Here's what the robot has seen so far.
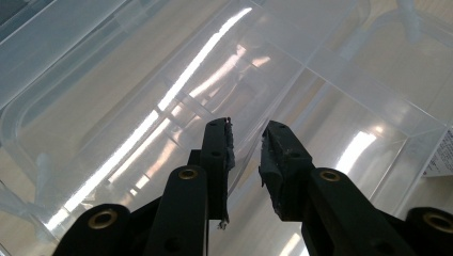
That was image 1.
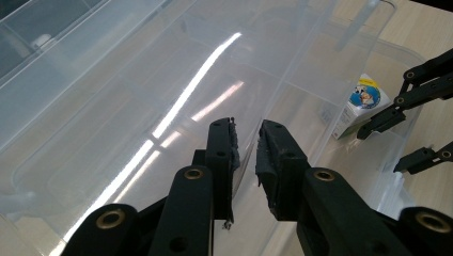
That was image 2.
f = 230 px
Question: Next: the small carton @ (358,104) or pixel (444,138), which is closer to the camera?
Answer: small carton @ (358,104)

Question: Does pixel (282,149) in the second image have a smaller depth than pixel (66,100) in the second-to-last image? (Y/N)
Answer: Y

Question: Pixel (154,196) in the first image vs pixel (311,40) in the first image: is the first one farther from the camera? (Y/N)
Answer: N

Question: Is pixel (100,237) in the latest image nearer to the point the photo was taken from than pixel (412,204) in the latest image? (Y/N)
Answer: Y

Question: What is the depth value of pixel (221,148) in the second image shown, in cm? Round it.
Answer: 9

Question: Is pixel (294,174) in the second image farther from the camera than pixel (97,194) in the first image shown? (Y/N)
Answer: N

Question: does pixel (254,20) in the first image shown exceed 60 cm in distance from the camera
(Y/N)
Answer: N

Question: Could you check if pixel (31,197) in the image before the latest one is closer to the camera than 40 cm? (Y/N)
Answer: Y

